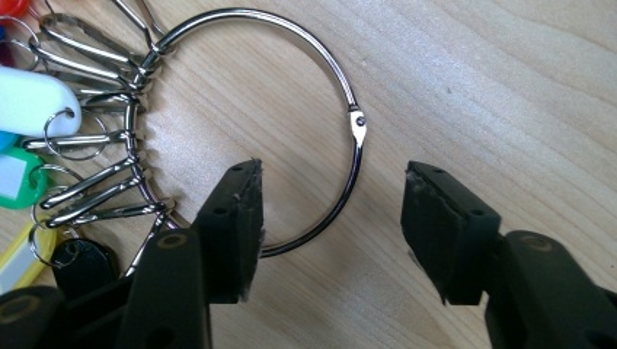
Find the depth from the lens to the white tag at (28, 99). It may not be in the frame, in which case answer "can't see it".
102 mm

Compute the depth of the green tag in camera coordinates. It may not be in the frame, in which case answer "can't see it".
112 mm

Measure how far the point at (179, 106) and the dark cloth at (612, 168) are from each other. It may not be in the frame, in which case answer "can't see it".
can't see it

